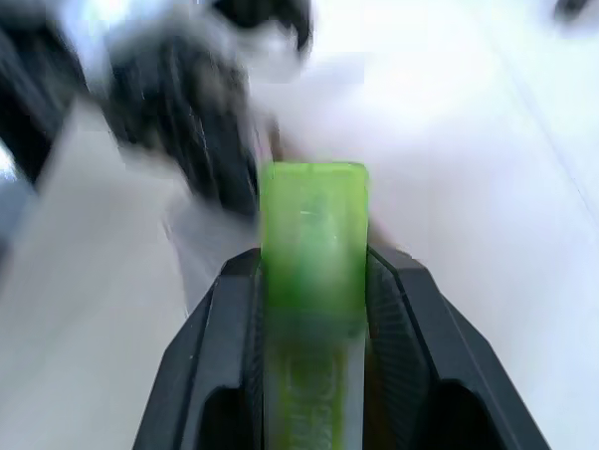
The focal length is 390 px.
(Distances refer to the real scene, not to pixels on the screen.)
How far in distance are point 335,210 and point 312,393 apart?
4.3cm

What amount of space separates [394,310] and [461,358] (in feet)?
0.046

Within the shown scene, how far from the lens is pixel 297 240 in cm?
9.1

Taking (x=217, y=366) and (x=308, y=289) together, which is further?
(x=308, y=289)

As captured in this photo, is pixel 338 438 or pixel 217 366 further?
pixel 338 438

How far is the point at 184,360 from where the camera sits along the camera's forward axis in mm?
61

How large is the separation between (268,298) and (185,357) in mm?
31

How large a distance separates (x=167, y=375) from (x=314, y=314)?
0.039 meters

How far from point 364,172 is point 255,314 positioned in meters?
0.045

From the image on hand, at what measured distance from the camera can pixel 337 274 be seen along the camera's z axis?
0.091 metres

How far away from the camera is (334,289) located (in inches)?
3.57

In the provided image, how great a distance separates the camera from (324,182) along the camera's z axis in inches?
3.63

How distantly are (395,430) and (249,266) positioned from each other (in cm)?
4.1

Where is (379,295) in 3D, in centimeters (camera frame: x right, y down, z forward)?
(1.6, 1.4, 8.1)

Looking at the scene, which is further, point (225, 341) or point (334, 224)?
point (334, 224)

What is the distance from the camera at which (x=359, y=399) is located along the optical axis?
0.296ft

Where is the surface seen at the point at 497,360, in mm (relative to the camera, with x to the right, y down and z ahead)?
(31, 21, 61)

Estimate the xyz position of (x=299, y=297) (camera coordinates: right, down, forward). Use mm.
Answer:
(0, 17, 90)

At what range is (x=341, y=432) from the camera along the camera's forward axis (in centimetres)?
9.0

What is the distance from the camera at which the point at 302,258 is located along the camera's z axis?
0.091 meters

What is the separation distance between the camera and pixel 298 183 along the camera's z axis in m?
0.092
